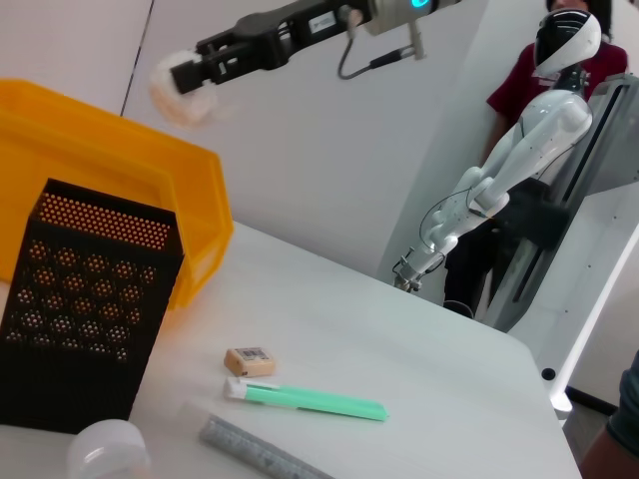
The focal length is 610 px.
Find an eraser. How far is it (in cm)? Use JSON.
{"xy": [245, 361], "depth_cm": 42.6}
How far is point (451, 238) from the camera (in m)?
1.884
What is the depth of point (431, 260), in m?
1.925
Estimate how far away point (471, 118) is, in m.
2.201
